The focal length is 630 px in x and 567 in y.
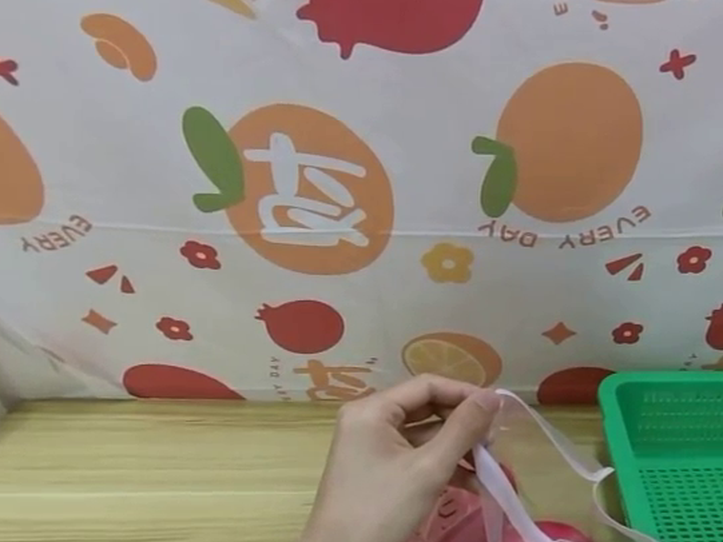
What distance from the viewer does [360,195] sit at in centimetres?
50.6

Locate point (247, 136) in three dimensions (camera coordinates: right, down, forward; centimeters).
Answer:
(-7.5, -10.2, 49.1)

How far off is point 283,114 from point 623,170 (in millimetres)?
248

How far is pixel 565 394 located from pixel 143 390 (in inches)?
16.76

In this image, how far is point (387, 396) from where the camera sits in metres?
0.315

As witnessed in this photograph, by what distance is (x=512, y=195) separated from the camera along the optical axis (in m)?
0.484

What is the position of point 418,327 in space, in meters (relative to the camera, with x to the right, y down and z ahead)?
(0.051, 0.057, 0.588)

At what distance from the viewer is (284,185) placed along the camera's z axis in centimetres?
51.0

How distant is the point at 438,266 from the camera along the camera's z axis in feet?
1.765

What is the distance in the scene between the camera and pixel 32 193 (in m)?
0.553

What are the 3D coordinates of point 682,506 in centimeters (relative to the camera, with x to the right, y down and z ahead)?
(28.8, 24.0, 51.0)

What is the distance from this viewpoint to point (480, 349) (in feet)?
1.980

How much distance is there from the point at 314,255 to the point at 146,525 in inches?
10.90

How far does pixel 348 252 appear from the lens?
54.3 cm

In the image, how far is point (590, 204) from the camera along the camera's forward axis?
0.482 meters
